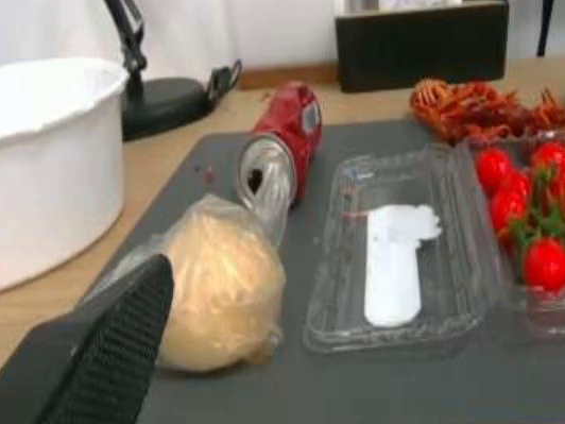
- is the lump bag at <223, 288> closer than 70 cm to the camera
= Yep
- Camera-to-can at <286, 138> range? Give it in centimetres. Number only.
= 43.2
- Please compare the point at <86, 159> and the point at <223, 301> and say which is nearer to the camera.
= point at <223, 301>
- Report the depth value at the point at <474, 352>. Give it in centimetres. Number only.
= 27.3
